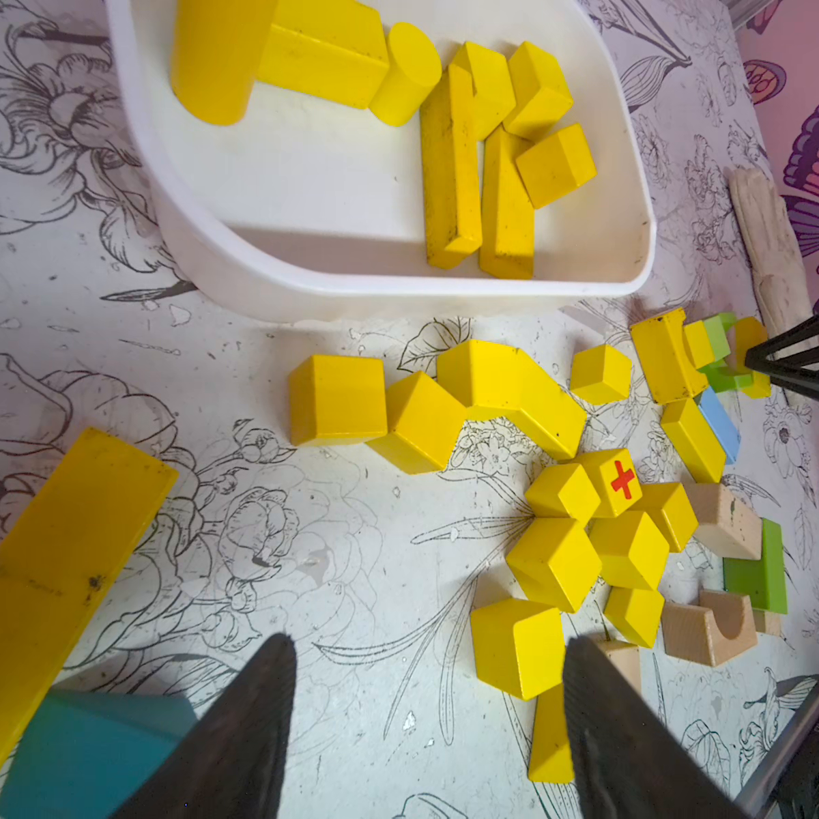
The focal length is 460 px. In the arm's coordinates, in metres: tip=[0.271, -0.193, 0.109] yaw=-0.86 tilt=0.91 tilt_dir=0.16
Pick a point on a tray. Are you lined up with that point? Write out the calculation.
Tray: at (367, 291)
Going straight down, the gripper lands at: (287, 605)
Gap right in the picture ~ -0.004 m
Gap up in the picture ~ 0.092 m
Picture right, in the arm's axes = (cos(yaw), sin(yaw)) = (cos(-0.86), sin(-0.86)) = (0.652, -0.758)
Picture up, in the arm's axes = (-sin(yaw), cos(yaw)) = (0.758, 0.652)
Move = gap right * picture right + gap up * picture up = -0.004 * (0.652, -0.758) + 0.092 * (0.758, 0.652) = (0.067, 0.063) m
Goal = tip + move = (0.271, -0.193) + (0.067, 0.063) = (0.338, -0.130) m
Distance to move = sqrt(0.067**2 + 0.063**2) = 0.092 m
Lined up (within 0.02 m)? 0.092 >= 0.02, so no
